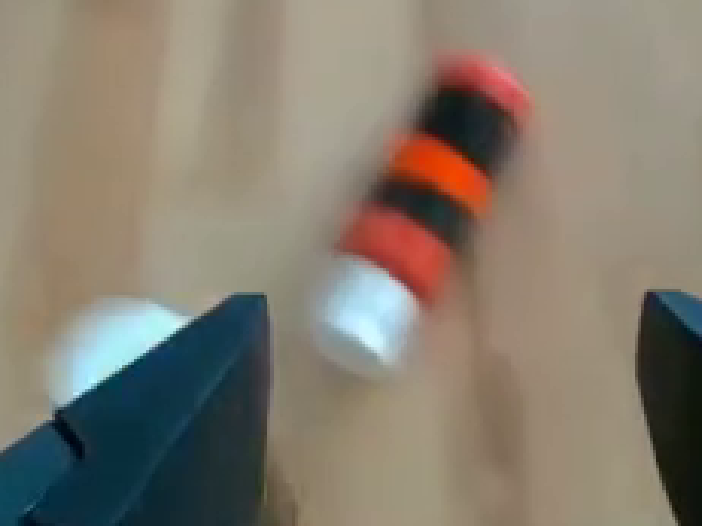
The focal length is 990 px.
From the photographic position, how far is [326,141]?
13.13 inches

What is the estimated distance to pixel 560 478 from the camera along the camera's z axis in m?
0.264

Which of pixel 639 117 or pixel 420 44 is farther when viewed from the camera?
pixel 420 44

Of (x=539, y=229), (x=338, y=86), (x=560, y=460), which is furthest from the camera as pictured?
(x=338, y=86)

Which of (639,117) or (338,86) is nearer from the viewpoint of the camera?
(639,117)

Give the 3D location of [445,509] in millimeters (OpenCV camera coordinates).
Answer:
(25, 63, 263)

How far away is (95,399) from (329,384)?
20.8 centimetres

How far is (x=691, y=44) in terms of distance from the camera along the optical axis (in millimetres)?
337

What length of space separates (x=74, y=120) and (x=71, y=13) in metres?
0.056

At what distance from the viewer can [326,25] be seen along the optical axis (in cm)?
36.2

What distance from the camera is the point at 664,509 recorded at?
257 millimetres

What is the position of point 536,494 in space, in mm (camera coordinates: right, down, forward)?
(48, 60, 263)

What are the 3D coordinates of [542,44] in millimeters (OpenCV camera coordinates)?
(68, -78, 345)

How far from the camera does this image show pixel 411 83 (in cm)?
34.2

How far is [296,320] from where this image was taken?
0.978ft

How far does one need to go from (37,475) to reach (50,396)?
23.6 centimetres

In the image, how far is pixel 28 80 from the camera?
365 millimetres

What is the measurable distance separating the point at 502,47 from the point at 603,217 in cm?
7.9

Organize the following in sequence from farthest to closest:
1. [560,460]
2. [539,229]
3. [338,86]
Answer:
[338,86], [539,229], [560,460]

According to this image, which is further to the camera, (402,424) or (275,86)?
(275,86)

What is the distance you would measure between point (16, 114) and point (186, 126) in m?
0.065

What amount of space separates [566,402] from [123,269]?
14.2cm

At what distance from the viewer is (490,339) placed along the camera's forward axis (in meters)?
0.288
